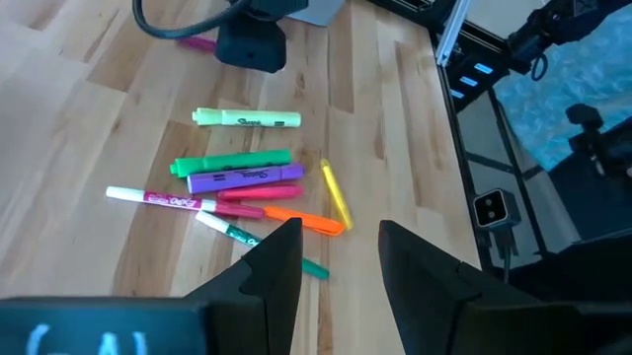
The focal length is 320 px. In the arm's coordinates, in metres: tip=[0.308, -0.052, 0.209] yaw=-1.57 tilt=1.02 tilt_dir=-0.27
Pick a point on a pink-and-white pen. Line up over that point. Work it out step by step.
Pink-and-white pen: at (125, 193)
Where the gripper would land: (233, 335)
Error right in the picture ~ -0.112 m
Error up in the picture ~ 0.101 m
Picture right, in the arm's axes = (cos(yaw), sin(yaw)) = (cos(-1.57), sin(-1.57)) = (0.001, -1.000)
Picture up, in the arm's axes = (-sin(yaw), cos(yaw)) = (1.000, 0.001)
Move = error right * picture right + error up * picture up = -0.112 * (0.001, -1.000) + 0.101 * (1.000, 0.001) = (0.101, 0.112) m
Goal = tip + move = (0.308, -0.052) + (0.101, 0.112) = (0.409, 0.060) m
Length of the move = sqrt(0.101**2 + 0.112**2) = 0.151 m
Lined up before moving (within 0.02 m)? 0.151 >= 0.02, so no
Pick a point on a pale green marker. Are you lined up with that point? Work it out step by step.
Pale green marker: at (207, 116)
Where the gripper would land: (233, 335)
Error right in the picture ~ -0.065 m
Error up in the picture ~ 0.200 m
Picture right, in the arm's axes = (cos(yaw), sin(yaw)) = (cos(-1.57), sin(-1.57)) = (0.001, -1.000)
Picture up, in the arm's axes = (-sin(yaw), cos(yaw)) = (1.000, 0.001)
Move = error right * picture right + error up * picture up = -0.065 * (0.001, -1.000) + 0.200 * (1.000, 0.001) = (0.200, 0.065) m
Goal = tip + move = (0.308, -0.052) + (0.200, 0.065) = (0.508, 0.013) m
Length of the move = sqrt(0.200**2 + 0.065**2) = 0.210 m
Lined up (within 0.02 m)? 0.210 >= 0.02, so no
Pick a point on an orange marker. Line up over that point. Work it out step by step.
Orange marker: at (326, 226)
Where the gripper would land: (233, 335)
Error right in the picture ~ 0.077 m
Error up in the picture ~ 0.108 m
Picture right, in the arm's axes = (cos(yaw), sin(yaw)) = (cos(-1.57), sin(-1.57)) = (0.001, -1.000)
Picture up, in the arm's axes = (-sin(yaw), cos(yaw)) = (1.000, 0.001)
Move = error right * picture right + error up * picture up = 0.077 * (0.001, -1.000) + 0.108 * (1.000, 0.001) = (0.108, -0.077) m
Goal = tip + move = (0.308, -0.052) + (0.108, -0.077) = (0.416, -0.129) m
Length of the move = sqrt(0.108**2 + (-0.077)**2) = 0.133 m
Lined up before moving (within 0.02 m)? 0.133 >= 0.02, so no
